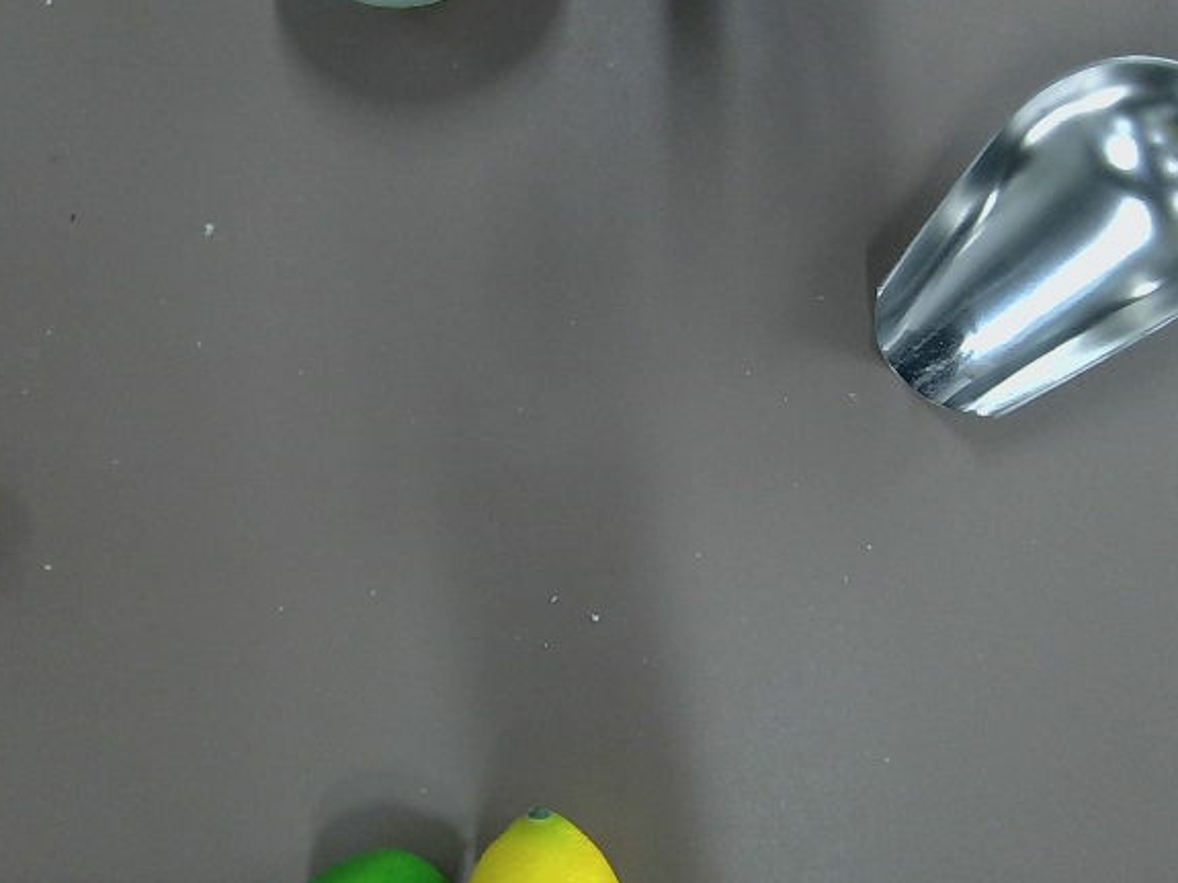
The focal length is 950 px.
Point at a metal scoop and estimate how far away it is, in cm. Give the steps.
Pixel: (1097, 222)
Endpoints: (1014, 117), (1145, 335)
Span in the image = √((1145 - 1014)² + (335 - 117)²) = 254 px
True span ≈ 9.7 cm
Depth = focal length · true span / span in the image = 950 · 9.7 / 254 = 36.3 cm
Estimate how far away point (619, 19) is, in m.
0.415
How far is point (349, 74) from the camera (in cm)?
42.9
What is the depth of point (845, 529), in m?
0.395
